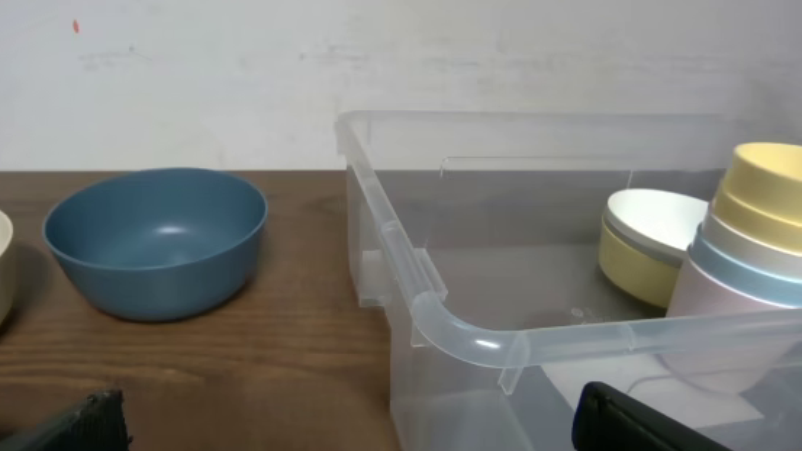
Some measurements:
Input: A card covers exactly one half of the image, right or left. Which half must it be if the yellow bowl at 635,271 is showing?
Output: left
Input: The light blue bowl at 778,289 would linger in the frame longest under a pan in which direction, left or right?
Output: right
